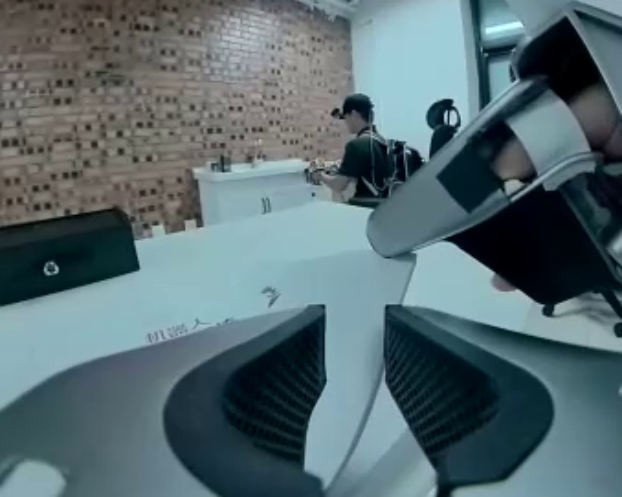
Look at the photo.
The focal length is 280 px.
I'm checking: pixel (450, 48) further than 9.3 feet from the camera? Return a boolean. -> False
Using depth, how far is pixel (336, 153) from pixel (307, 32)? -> Roughly 4.3 feet in a straight line.
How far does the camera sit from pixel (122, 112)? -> Its depth is about 5.2 feet.
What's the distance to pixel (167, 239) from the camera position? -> Close to 1.8 feet.
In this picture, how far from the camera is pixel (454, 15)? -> I'd estimate 5.4 feet.
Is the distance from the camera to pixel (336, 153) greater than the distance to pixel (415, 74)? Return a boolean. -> True
